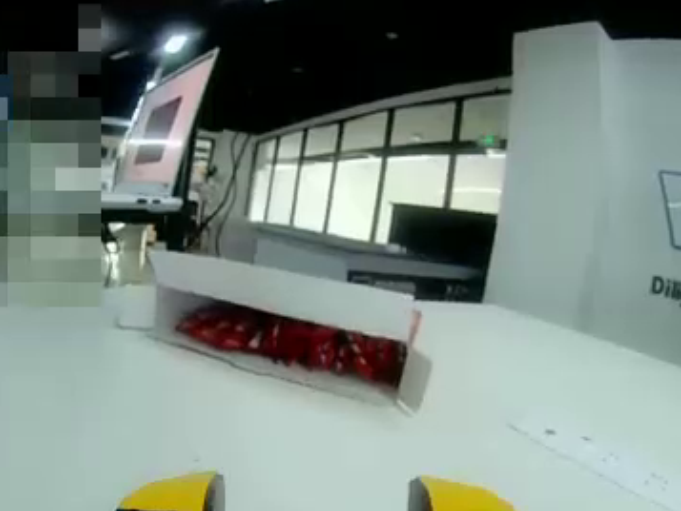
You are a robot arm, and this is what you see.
1. Where along the depth axis is pixel column 533, row 132, counting from the camera (cm)? No need to be exact.
around 239 cm
2. Tell which is farther away: pixel column 447, row 376 or pixel column 605, row 155.
pixel column 605, row 155
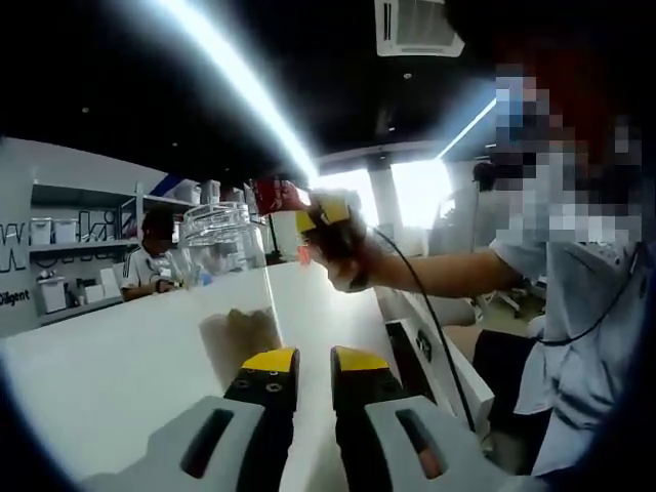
3. Where along the depth axis is pixel column 294, row 358, counting from the camera (cm)? No need to be exact.
around 10 cm
4. Tell which is farther away: pixel column 368, row 168 or pixel column 163, row 183.
pixel column 368, row 168
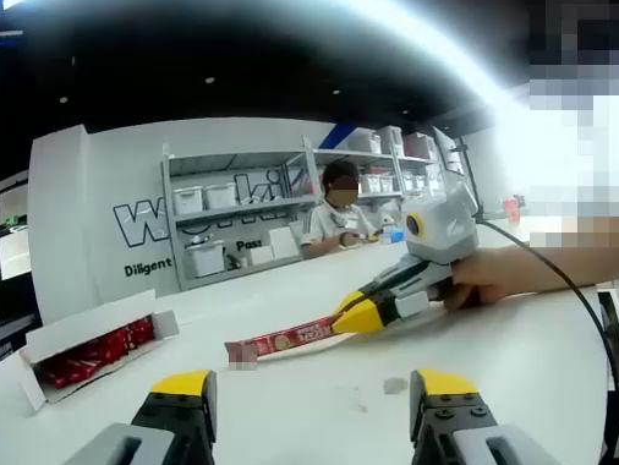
5. Where along the depth axis is pixel column 118, row 208, counting from the camera (cm)? No need to be exact.
around 204 cm
6. Tell which is farther away: pixel column 387, row 393 or pixel column 186, row 247.
pixel column 186, row 247
